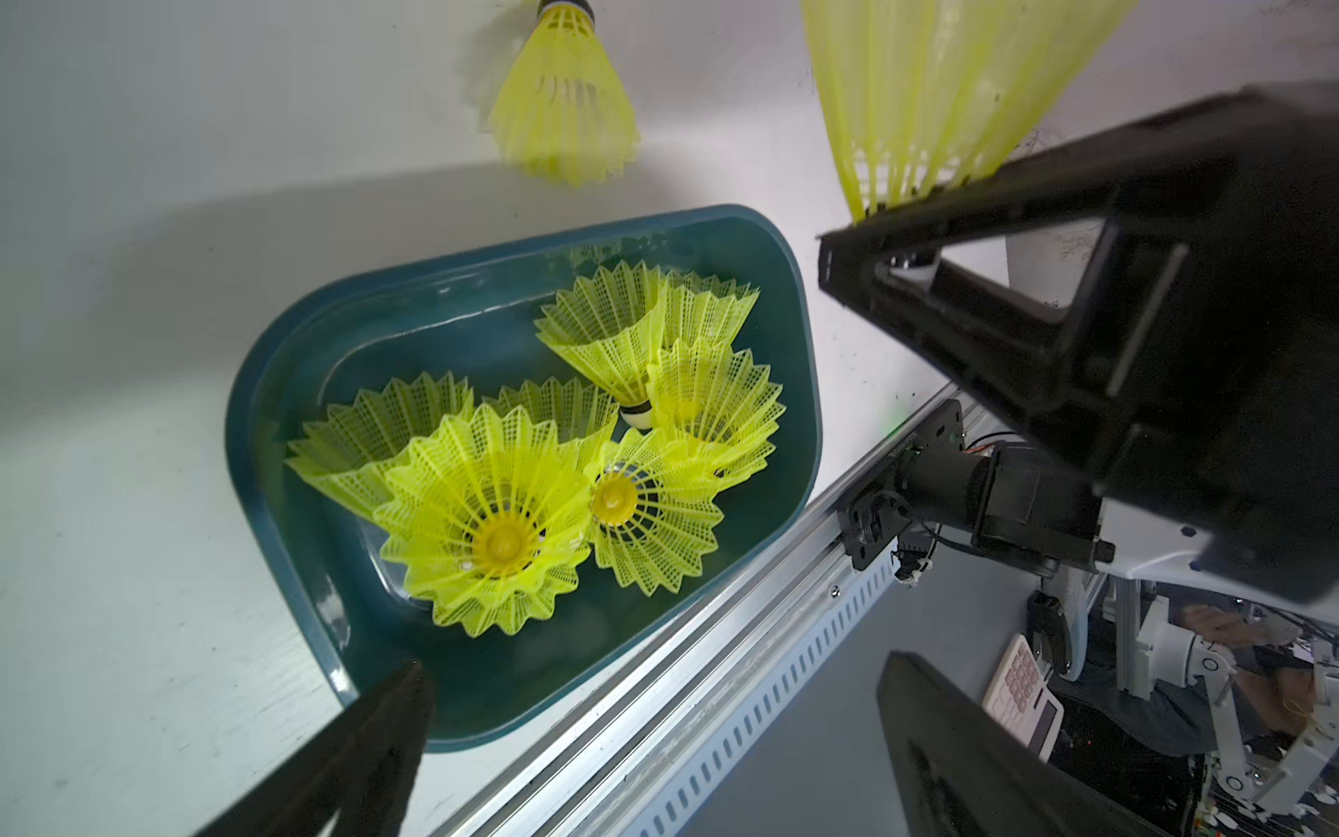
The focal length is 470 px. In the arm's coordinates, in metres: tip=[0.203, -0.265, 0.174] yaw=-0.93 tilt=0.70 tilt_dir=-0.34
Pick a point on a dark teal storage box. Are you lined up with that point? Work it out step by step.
Dark teal storage box: at (439, 315)
Where the gripper would land if it went straight down: (509, 530)
Error right in the image ≈ -0.012 m
Error up in the image ≈ 0.080 m
Image right, in the arm's axes = (cos(yaw), sin(yaw)) = (cos(-0.93), sin(-0.93)) = (0.598, -0.802)
Image up, in the arm's axes = (-sin(yaw), cos(yaw)) = (0.802, 0.598)
Move = error right × image right + error up × image up = -0.012 × (0.598, -0.802) + 0.080 × (0.802, 0.598) = (0.057, 0.057) m
Target = tip + move = (0.203, -0.265) + (0.057, 0.057) = (0.260, -0.208) m
Length of the move = √(0.057² + 0.057²) = 0.081 m
Lined up (within 0.02 m)? 0.081 ≥ 0.02, so no
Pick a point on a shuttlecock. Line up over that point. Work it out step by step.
Shuttlecock: at (351, 446)
Where the gripper would land if it went straight down: (509, 530)
Error right in the image ≈ -0.047 m
Error up in the image ≈ 0.029 m
Image right, in the arm's axes = (cos(yaw), sin(yaw)) = (cos(-0.93), sin(-0.93)) = (0.598, -0.802)
Image up, in the arm's axes = (-sin(yaw), cos(yaw)) = (0.802, 0.598)
Move = error right × image right + error up × image up = -0.047 × (0.598, -0.802) + 0.029 × (0.802, 0.598) = (-0.005, 0.055) m
Target = tip + move = (0.203, -0.265) + (-0.005, 0.055) = (0.198, -0.210) m
Length of the move = √((-0.005)² + 0.055²) = 0.055 m
Lined up already (within 0.02 m)? 0.055 ≥ 0.02, so no
